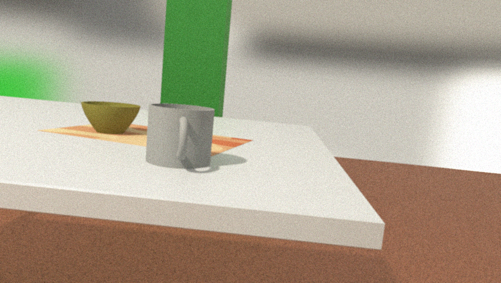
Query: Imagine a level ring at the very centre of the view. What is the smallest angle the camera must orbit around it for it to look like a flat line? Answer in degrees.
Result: 8
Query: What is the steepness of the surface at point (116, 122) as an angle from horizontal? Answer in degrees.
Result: 58
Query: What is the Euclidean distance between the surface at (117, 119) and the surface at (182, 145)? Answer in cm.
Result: 29.0
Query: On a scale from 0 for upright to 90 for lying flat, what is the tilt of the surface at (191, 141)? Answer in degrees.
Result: 0
